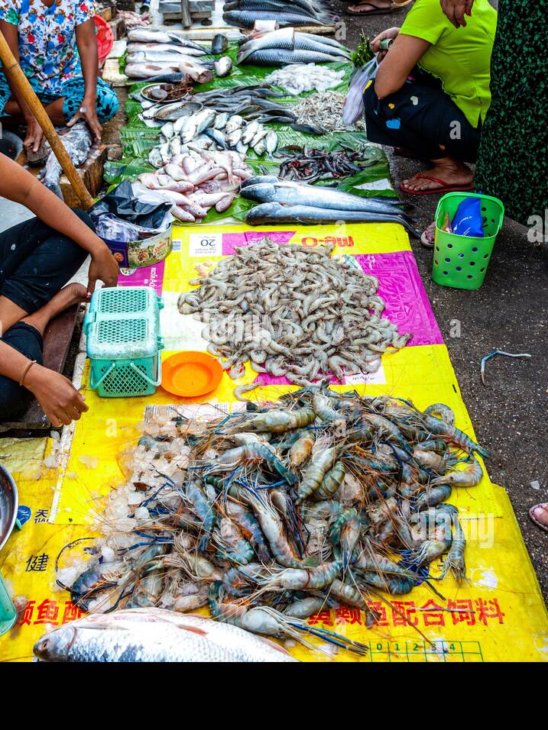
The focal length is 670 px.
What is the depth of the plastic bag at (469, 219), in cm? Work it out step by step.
Endpoints: (469, 196), (469, 236)
Real size ≈ 23.7 cm
Size in the image = 236 - 196 = 40 px
Depth = focal length × real size / size in the image = 670 × 23.7 / 40 = 397.0 cm
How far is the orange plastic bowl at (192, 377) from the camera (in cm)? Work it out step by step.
Endpoints: (161, 374), (223, 374)
Real size ≈ 31.0 cm
Size in the image = 223 - 161 = 62 px
Depth = focal length × real size / size in the image = 670 × 31.0 / 62 = 335.0 cm
